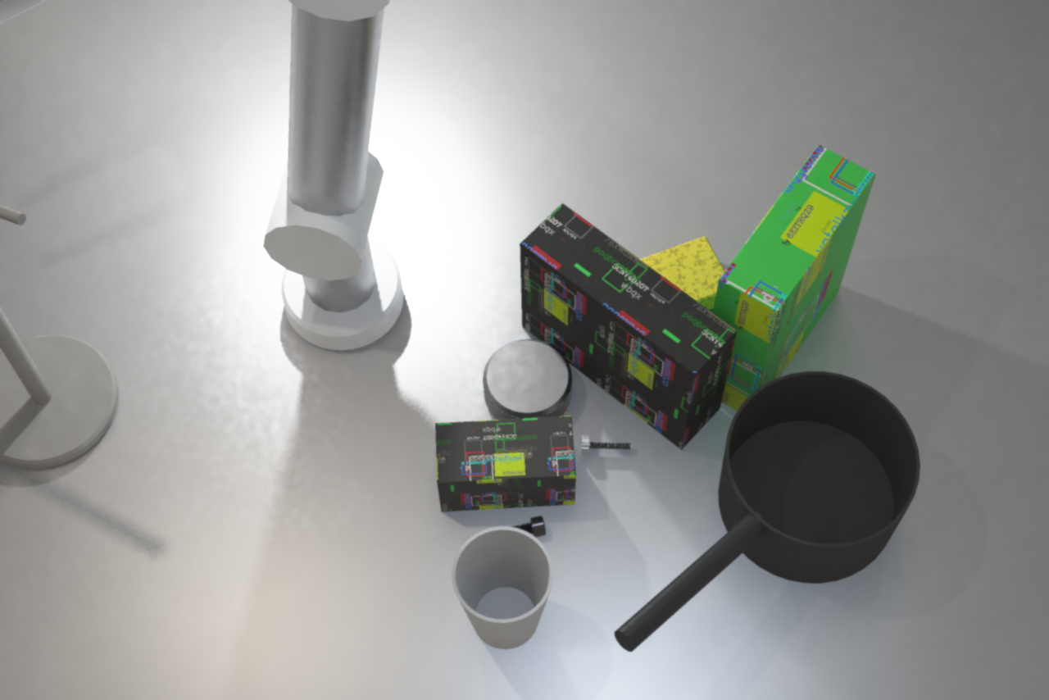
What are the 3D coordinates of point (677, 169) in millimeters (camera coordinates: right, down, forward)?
(159, -188, 1657)

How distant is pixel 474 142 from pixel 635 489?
1.407ft

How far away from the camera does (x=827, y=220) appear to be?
4.530ft

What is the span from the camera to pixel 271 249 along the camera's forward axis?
142.5cm

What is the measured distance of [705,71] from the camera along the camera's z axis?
5.637 ft

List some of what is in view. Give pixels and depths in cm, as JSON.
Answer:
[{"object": "cup", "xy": [503, 584], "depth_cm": 143.2}]

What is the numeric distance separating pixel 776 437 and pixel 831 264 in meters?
0.174

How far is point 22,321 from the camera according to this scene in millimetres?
1579

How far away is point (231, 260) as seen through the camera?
1.610m

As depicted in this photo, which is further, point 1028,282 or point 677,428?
point 1028,282

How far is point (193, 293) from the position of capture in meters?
1.592

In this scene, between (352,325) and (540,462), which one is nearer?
(540,462)

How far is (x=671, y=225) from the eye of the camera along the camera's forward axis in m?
1.624

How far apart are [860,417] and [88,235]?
79.3 cm

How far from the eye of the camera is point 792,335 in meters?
1.475

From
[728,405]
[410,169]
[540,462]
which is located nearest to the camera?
[540,462]

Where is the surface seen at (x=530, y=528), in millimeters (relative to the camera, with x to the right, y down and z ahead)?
(6, 163, 1453)

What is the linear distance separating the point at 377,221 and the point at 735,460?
44.3cm
